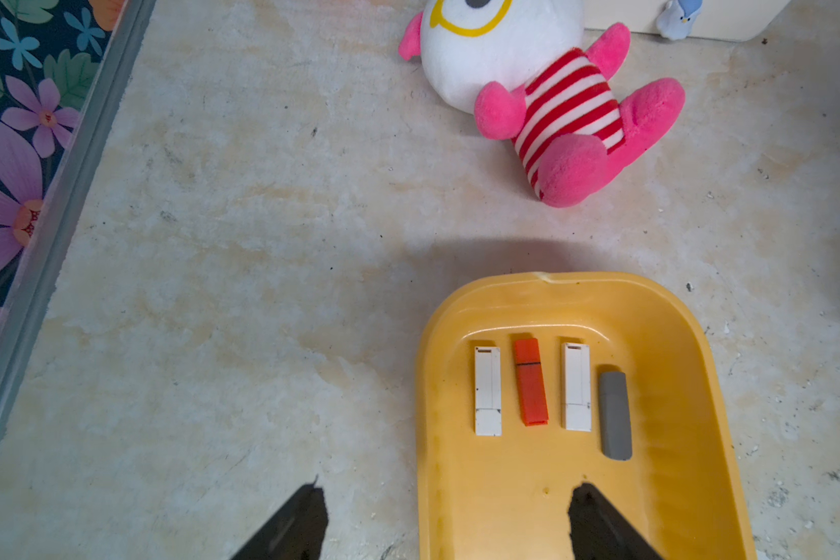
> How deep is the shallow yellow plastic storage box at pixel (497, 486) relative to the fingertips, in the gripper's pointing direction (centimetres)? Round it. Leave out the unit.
9
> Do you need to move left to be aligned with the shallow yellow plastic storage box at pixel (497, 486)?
No
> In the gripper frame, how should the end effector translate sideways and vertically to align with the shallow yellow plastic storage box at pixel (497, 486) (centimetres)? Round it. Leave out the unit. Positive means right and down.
3, 11
